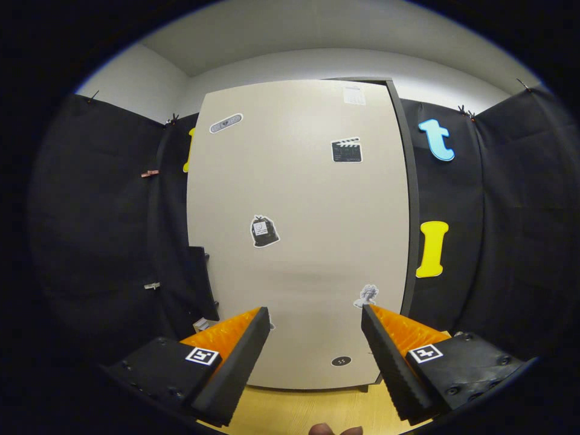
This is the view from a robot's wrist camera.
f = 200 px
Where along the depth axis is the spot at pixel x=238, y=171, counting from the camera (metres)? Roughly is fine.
0.31 m.

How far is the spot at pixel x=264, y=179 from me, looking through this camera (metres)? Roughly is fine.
0.31 m.

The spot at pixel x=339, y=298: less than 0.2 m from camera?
No.

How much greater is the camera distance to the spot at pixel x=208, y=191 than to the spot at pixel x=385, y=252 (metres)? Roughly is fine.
0.05 m.

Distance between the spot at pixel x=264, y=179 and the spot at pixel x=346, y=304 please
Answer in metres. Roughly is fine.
0.27 m.

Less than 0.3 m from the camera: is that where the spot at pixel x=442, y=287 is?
No.

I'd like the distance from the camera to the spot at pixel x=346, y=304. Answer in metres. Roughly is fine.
0.29 m.

